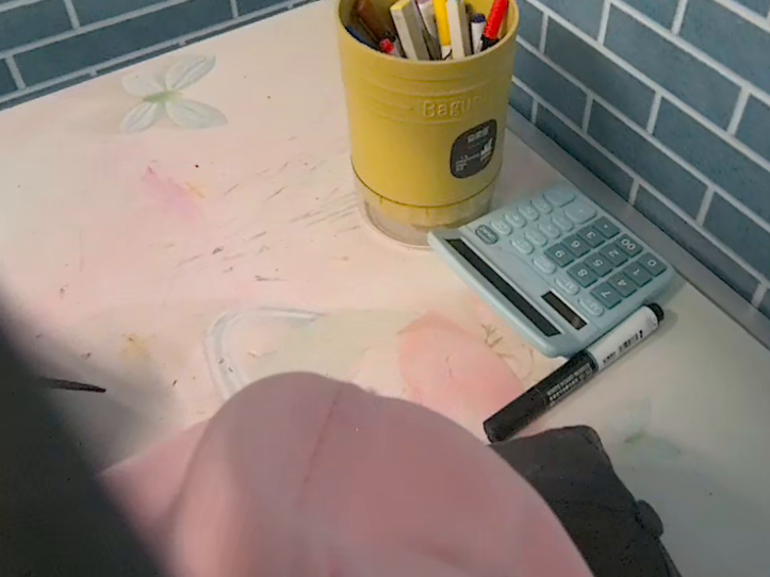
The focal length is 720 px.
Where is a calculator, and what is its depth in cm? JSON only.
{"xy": [552, 258], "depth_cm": 50.2}
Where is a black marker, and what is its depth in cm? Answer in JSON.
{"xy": [643, 320], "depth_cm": 47.9}
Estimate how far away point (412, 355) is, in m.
0.467
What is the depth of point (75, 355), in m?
0.459
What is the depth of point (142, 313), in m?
0.482
